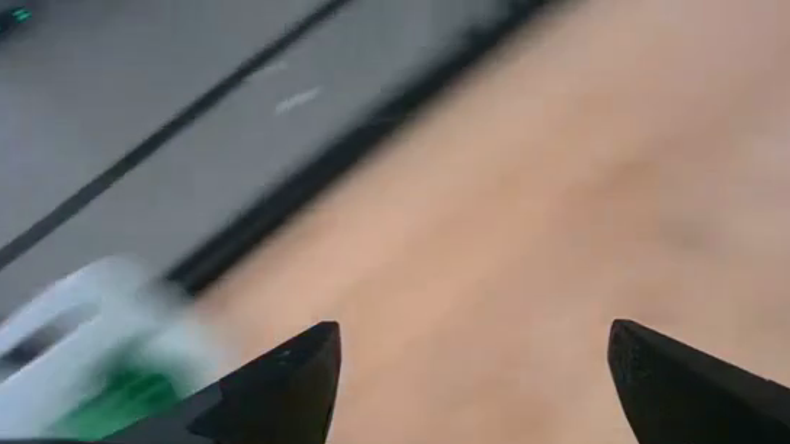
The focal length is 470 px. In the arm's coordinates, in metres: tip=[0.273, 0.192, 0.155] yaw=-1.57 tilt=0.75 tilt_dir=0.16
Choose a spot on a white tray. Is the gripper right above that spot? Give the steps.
White tray: pixel (50, 327)
Going straight down, the gripper lands at: (493, 411)
Error right in the image ≈ -0.244 m
Error up in the image ≈ 0.042 m
Image right, in the arm's axes = (cos(yaw), sin(yaw)) = (cos(-1.57), sin(-1.57)) = (0.001, -1.000)
Image up, in the arm's axes = (-sin(yaw), cos(yaw)) = (1.000, 0.001)
Move = error right × image right + error up × image up = -0.244 × (0.001, -1.000) + 0.042 × (1.000, 0.001) = (0.042, 0.244) m
Goal = tip + move = (0.273, 0.192) + (0.042, 0.244) = (0.315, 0.436) m
Length of the move = √(0.042² + 0.244²) = 0.248 m
Lined up (within 0.02 m)? 0.248 ≥ 0.02, so no
